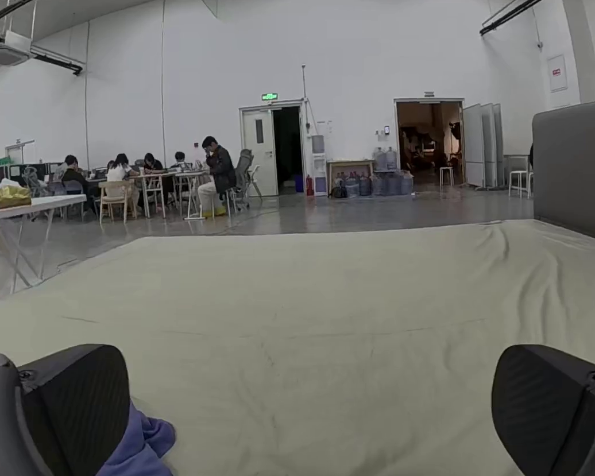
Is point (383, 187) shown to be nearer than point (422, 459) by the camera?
No

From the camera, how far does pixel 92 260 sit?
1.17 metres

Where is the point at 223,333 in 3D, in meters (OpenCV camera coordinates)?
(-0.150, 0.199, 0.647)

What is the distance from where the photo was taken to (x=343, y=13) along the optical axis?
6.09 meters

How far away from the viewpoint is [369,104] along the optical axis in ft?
21.63

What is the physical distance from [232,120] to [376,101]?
10.659 ft

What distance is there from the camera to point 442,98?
6409 mm

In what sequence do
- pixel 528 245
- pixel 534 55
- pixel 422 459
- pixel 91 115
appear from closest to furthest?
pixel 422 459, pixel 528 245, pixel 534 55, pixel 91 115

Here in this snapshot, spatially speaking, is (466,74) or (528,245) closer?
(528,245)

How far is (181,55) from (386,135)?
16.907 feet

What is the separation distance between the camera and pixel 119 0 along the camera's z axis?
19.146 feet

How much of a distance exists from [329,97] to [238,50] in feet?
7.78

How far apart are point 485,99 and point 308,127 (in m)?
4.26

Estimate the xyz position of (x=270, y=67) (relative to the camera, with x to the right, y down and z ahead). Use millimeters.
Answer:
(-618, -3748, 6545)

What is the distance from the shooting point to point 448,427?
13.75 inches

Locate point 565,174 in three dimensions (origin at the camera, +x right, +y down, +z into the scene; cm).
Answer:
(109.4, -21.7, 102.5)

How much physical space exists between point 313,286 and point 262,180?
6.63 m

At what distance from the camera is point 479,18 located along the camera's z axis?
576.3 cm

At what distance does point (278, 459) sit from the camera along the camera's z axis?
1.110 ft

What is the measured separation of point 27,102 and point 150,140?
4.91 meters

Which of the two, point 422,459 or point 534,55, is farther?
point 534,55

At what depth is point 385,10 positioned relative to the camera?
19.648ft

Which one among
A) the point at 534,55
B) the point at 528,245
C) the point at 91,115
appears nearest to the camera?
the point at 528,245
